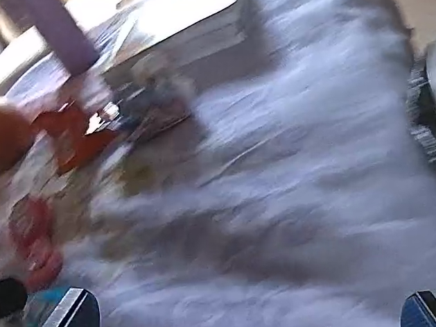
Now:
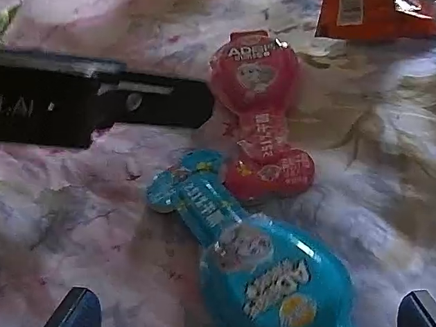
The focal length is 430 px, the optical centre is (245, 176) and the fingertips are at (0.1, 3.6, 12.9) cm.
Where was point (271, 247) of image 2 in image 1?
[41, 302]
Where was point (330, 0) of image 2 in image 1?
[58, 149]
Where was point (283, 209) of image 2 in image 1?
[55, 283]
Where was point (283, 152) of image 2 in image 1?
[47, 256]
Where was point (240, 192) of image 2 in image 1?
[35, 287]
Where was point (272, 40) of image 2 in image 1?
[30, 198]
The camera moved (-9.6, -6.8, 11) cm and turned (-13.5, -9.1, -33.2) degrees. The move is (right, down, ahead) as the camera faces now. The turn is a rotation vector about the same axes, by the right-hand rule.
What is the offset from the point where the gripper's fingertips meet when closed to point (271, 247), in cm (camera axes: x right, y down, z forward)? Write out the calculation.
Match in image 1: (41, 302)
Lens distortion: too large to triangulate
Estimated depth ≈ 13.0 cm
Right of the camera = (x - centre x) × depth / focal length = (271 - 245) × 13.0 / 430 = 0.8 cm
Down from the camera = (y - centre y) × depth / focal length = (247 - 176) × 13.0 / 430 = 2.1 cm
Offset = (right, down, depth) - fingertips = (0.8, 2.1, 13.0) - (0.1, 3.6, 12.9) = (0.7, -1.5, 0.1) cm
Would the fingertips close on that exact spot? maybe
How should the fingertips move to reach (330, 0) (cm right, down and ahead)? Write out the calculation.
Match in image 1: (58, 149)
Lens distortion: too large to triangulate
Estimated depth ≈ 22.7 cm
Right of the camera ≈ 4.8 cm
Down from the camera ≈ -10.0 cm
Offset = (right, down, depth) - fingertips = (4.8, -10.0, 22.7) - (0.1, 3.6, 12.9) = (4.7, -13.6, 9.8) cm
Would the fingertips close on that exact spot? no
